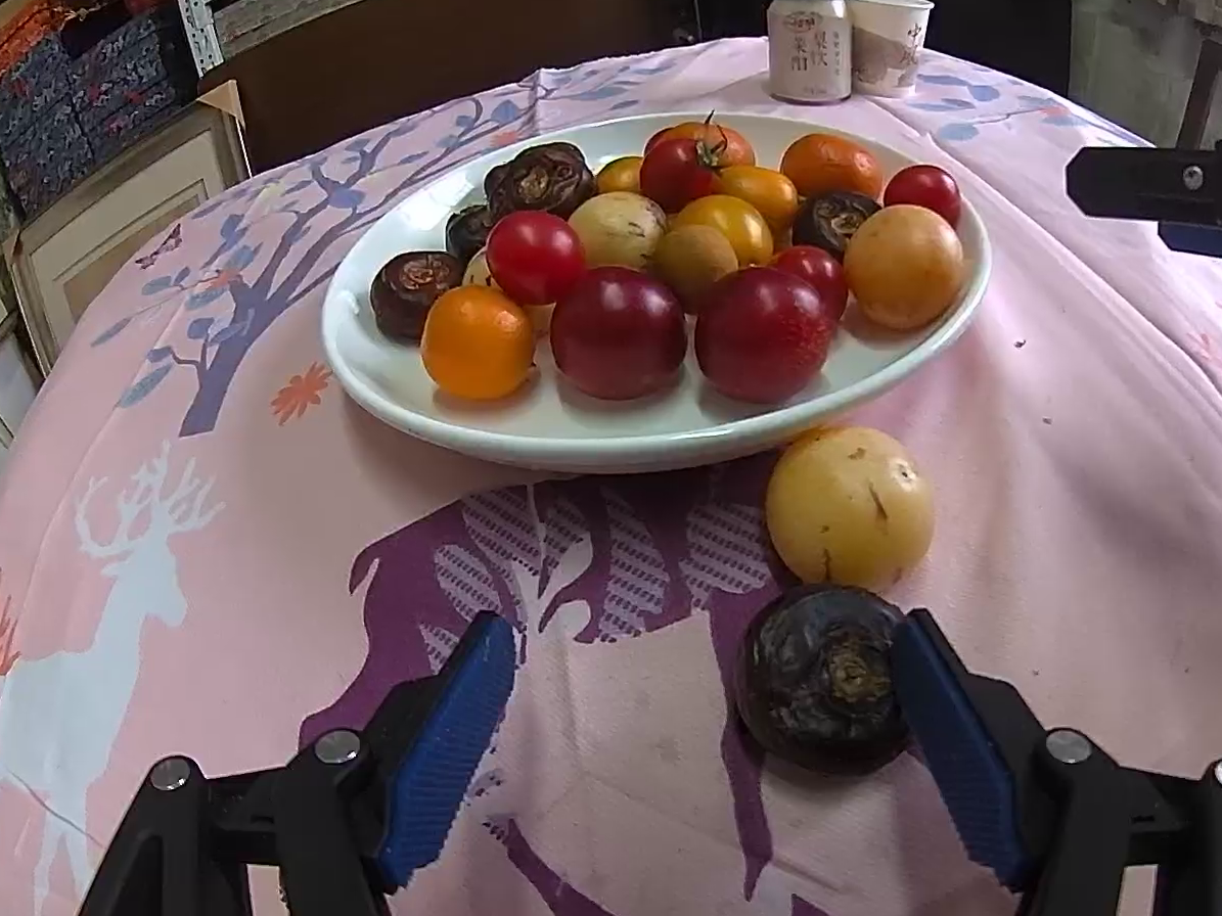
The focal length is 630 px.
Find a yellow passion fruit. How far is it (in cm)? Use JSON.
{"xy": [850, 507], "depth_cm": 13.5}
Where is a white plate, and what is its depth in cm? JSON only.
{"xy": [425, 393], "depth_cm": 19.8}
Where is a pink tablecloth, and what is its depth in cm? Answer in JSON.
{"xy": [1121, 423], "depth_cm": 18.1}
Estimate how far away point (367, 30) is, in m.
0.800
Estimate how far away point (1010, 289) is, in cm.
23.6
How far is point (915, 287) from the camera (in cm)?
18.4
